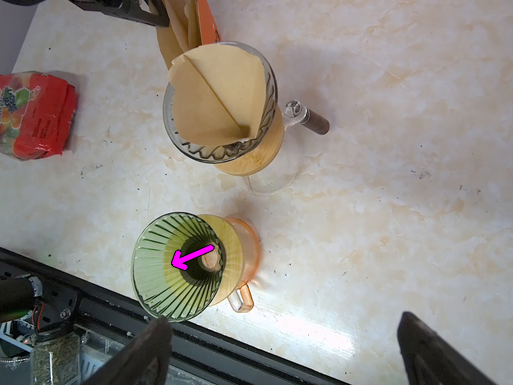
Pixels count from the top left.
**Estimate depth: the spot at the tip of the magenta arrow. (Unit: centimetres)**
27.0 centimetres

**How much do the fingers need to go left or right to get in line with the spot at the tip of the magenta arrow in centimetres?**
Left by 12.5 centimetres

